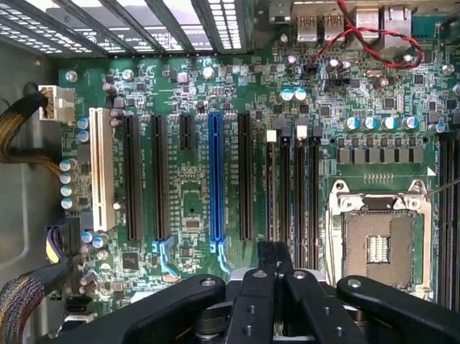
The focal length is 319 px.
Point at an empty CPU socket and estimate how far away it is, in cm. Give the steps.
Location: (377, 242)
Opposite edges: (345, 249), (411, 249)
Apparent size = 411 - 345 = 66 px
Real size ~ 4.7 cm
Distance = focal length * real size / apparent size = 319 * 4.7 / 66 = 22.7 cm
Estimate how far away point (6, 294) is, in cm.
15.9
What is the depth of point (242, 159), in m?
0.222
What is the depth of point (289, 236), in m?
0.230
